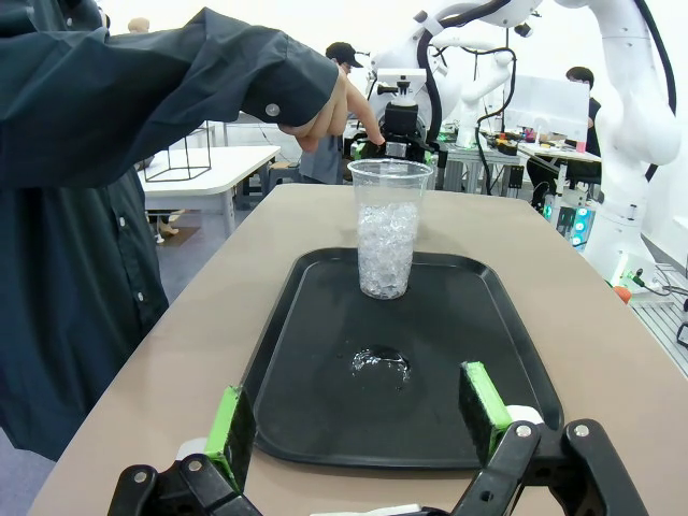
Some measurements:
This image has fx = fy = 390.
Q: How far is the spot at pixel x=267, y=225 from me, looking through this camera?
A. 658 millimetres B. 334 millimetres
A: A
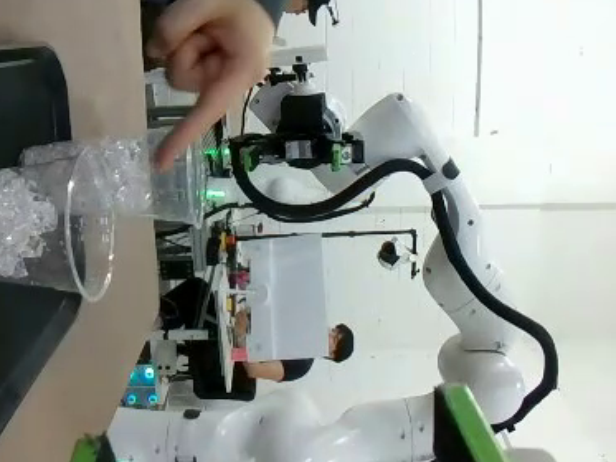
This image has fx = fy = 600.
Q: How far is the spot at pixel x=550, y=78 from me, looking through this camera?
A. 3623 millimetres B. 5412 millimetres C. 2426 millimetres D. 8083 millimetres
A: A
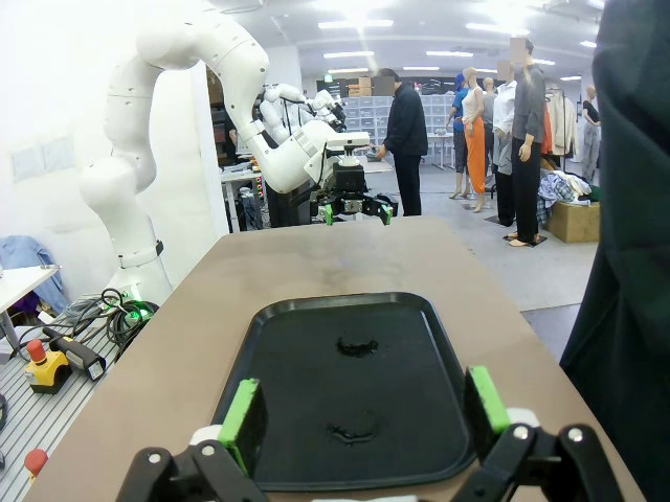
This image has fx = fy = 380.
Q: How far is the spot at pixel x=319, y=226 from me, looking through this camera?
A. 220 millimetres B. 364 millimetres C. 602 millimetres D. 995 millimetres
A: D
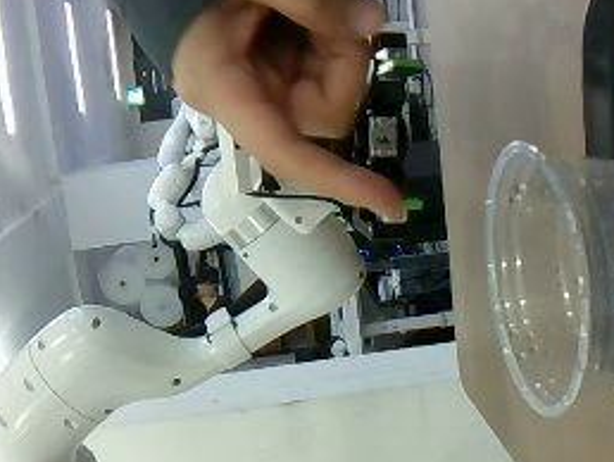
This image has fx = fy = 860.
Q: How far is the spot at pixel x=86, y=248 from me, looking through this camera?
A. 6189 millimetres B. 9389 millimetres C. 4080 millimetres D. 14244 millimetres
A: A
